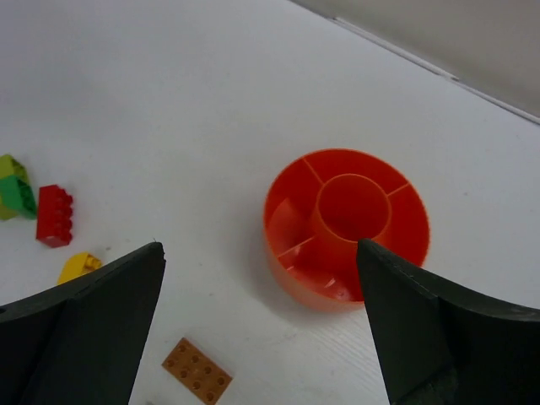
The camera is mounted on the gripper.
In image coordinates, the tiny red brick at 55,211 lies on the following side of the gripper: left.
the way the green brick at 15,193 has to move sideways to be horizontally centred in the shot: right.
